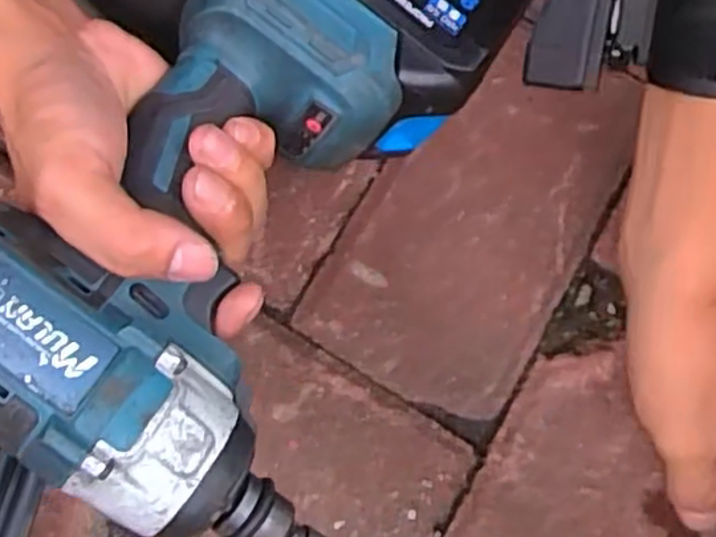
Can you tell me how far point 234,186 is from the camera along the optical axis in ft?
0.971

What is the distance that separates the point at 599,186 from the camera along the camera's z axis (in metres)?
0.483

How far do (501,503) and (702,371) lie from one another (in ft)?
0.386

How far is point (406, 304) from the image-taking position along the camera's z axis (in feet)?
1.459

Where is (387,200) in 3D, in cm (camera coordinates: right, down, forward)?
(1.4, -3.6, 45.8)

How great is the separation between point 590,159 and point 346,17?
216 mm

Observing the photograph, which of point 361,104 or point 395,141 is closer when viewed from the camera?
point 361,104

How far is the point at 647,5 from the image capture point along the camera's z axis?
1.039 ft

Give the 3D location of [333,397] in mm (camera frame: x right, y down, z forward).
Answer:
(-13, 62, 420)

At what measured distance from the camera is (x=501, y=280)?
457 mm

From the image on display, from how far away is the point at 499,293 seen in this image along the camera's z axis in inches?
17.88

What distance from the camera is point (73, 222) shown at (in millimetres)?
256

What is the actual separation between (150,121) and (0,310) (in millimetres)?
92

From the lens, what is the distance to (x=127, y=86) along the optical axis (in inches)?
12.00

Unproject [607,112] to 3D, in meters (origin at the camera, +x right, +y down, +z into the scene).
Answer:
(0.133, -0.086, 0.489)

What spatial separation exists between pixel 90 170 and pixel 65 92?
30 millimetres

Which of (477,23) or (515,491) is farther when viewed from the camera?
(515,491)

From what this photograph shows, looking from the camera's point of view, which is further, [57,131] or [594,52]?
[594,52]

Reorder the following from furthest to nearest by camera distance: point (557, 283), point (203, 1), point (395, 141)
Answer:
point (557, 283) > point (395, 141) > point (203, 1)

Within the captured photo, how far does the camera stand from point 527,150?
0.481 m

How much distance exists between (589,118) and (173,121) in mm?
271

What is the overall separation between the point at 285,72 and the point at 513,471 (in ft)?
0.736

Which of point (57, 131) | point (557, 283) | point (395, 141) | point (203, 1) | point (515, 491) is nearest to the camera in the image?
point (57, 131)
